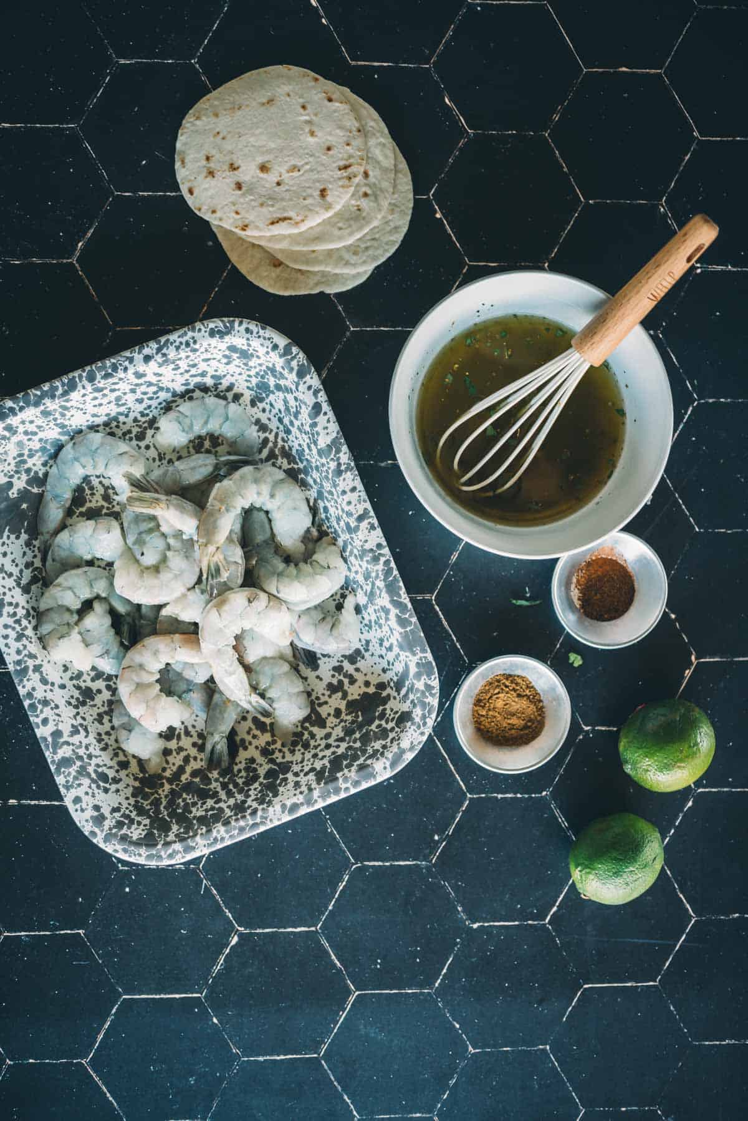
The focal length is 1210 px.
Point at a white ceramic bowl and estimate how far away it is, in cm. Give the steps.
Position in the image: (631, 383)
Endpoints: (443, 300), (631, 515)
Size in pixels = √((631 − 443)² + (515 − 300)²) = 286 px
Physical size ≈ 16.5 cm
Distance = focal length × physical size ÷ size in pixels = 1210 × 16.5 ÷ 286 = 69.8 cm
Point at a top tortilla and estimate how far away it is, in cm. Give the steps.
Position in the image: (270, 151)
Endpoints: (176, 176), (363, 129)
Size in pixels = √((363 − 176)² + (176 − 129)²) = 193 px
Physical size ≈ 11.9 cm
Distance = focal length × physical size ÷ size in pixels = 1210 × 11.9 ÷ 193 = 74.6 cm
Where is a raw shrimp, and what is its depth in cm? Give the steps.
Position in the image: (232, 626)
Endpoints: (227, 695), (252, 588)
Size in pixels = √((252 − 227)² + (695 − 588)²) = 110 px
Physical size ≈ 6.6 cm
Distance = focal length × physical size ÷ size in pixels = 1210 × 6.6 ÷ 110 = 72.6 cm
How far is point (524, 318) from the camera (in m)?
0.71
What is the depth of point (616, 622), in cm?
80.6
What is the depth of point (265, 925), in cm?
82.9
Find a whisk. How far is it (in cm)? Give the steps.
Position in the image: (573, 362)
Endpoints: (459, 485), (710, 219)
Size in pixels = √((710 − 459)² + (485 − 219)²) = 366 px
Physical size ≈ 19.8 cm
Distance = focal length × physical size ÷ size in pixels = 1210 × 19.8 ÷ 366 = 65.5 cm
